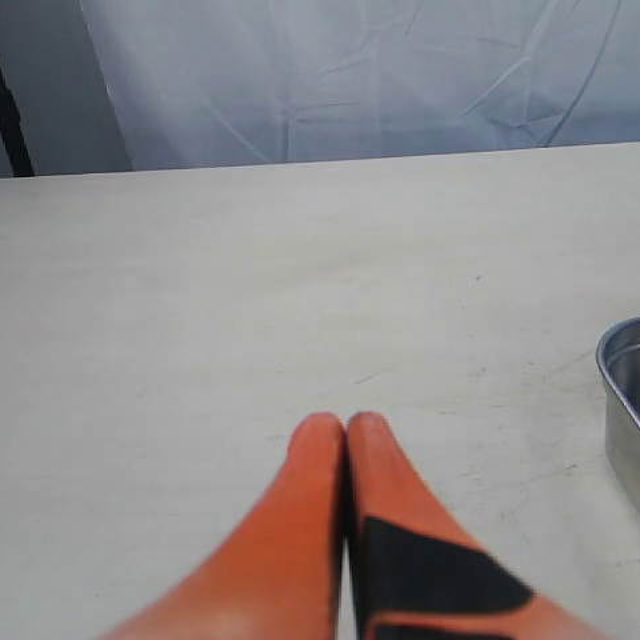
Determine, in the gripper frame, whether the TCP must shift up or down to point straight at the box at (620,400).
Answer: down
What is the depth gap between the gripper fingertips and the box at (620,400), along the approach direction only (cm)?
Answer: 14.4 cm
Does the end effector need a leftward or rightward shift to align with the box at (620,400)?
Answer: right
